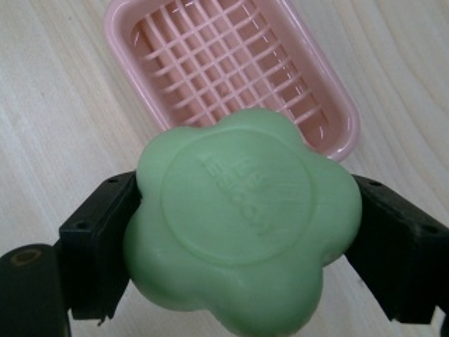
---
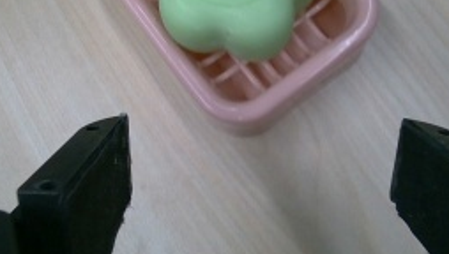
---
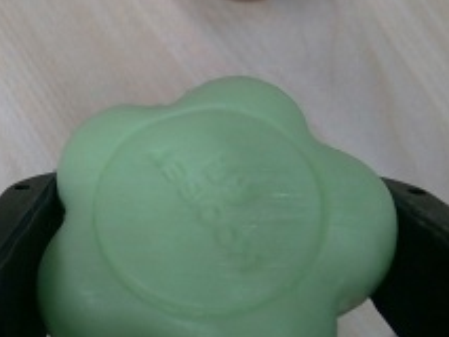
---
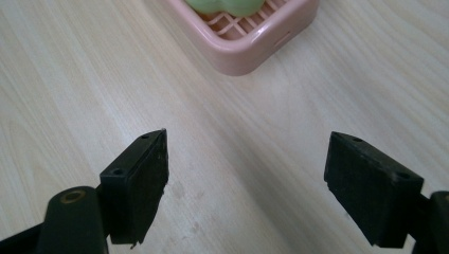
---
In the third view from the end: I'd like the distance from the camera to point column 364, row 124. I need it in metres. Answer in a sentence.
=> The distance from the camera to point column 364, row 124 comes out to 0.175 metres.
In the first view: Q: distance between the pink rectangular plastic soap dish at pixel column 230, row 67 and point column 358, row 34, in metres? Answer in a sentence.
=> The real-world distance between the pink rectangular plastic soap dish at pixel column 230, row 67 and point column 358, row 34 is approximately 0.082 metres.
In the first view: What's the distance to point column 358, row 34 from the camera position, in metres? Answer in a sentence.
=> Looking through the camera, point column 358, row 34 is about 0.182 metres away.
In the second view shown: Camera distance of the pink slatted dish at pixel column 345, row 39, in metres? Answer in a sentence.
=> The distance from the camera to the pink slatted dish at pixel column 345, row 39 is 0.149 metres.
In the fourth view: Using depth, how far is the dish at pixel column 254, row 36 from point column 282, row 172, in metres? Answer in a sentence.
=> The actual distance between the dish at pixel column 254, row 36 and point column 282, row 172 is close to 0.085 metres.
